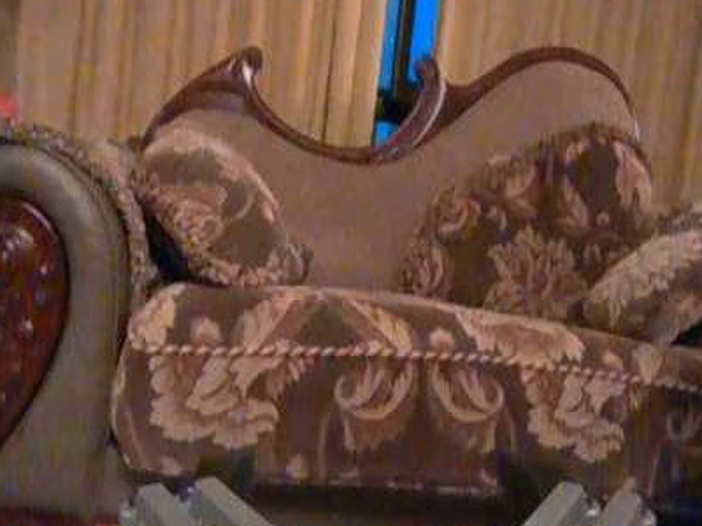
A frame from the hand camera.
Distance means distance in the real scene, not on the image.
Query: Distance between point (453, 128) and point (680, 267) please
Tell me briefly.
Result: The distance from point (453, 128) to point (680, 267) is 0.80 meters.
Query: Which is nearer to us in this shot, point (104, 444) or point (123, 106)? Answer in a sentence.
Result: Looking at point (104, 444) and point (123, 106), what sits nearer the lens is point (104, 444).
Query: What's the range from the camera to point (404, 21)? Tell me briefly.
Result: The z-distance from the camera to point (404, 21) is 2.59 meters.
